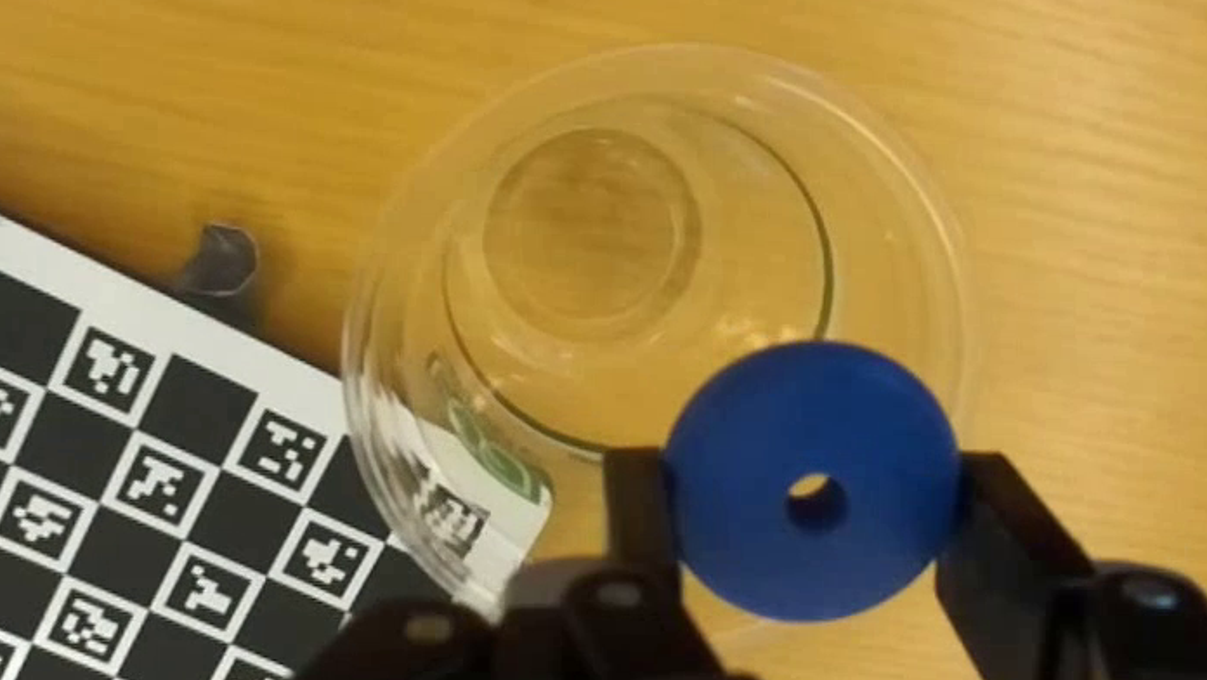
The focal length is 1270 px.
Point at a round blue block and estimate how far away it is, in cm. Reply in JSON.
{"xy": [809, 444], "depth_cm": 15.7}
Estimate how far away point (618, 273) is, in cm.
27.8
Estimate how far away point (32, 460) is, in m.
0.277
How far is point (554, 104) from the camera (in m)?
0.268
